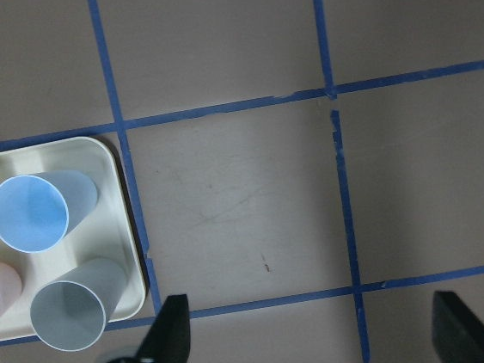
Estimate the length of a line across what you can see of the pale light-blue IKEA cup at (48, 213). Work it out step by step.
Physical size ≈ 7.6 cm
Edges: (48, 172), (48, 249)
Size in pixels = 249 - 172 = 77 px
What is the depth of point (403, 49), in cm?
43.6
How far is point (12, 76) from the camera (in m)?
0.44
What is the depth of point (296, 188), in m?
0.46
